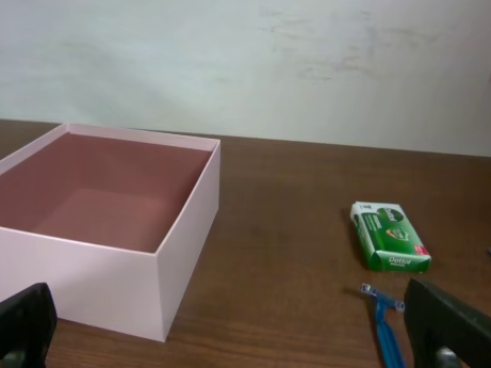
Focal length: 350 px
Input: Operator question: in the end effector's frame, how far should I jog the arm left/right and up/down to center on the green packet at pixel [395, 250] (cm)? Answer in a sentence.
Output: Move the gripper 16.9 centimeters to the right and 13.4 centimeters down.
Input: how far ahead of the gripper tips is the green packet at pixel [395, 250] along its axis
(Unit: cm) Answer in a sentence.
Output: In the pointing direction, the distance still to close between the jaws and the green packet at pixel [395, 250] is 20.4 centimeters.
